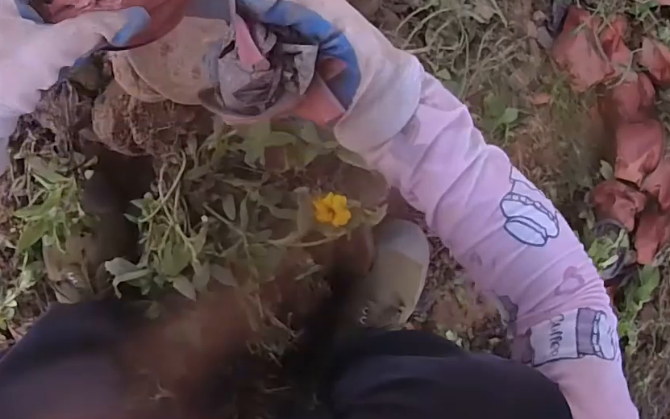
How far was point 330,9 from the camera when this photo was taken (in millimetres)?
251

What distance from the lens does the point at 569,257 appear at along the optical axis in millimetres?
304

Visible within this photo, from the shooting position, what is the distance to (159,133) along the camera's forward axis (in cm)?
38.4

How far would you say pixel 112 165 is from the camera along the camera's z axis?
0.488 metres

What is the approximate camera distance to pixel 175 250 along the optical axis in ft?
1.256

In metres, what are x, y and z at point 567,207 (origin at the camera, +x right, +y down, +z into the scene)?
(0.340, 0.005, 0.656)

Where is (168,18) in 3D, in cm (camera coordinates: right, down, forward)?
(-9.4, -11.4, 26.7)

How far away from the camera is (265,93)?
0.263m

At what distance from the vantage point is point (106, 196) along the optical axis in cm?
46.7

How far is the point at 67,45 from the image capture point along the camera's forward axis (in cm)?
21.7

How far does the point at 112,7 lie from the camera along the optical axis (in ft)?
0.741
